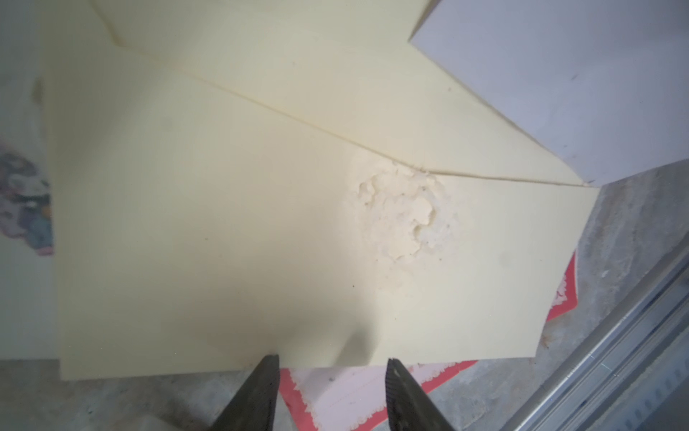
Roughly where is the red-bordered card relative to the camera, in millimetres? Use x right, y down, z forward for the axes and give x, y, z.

(11, 72, 117)

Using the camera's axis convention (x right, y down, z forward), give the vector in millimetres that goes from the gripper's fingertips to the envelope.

(-35, -53, -15)

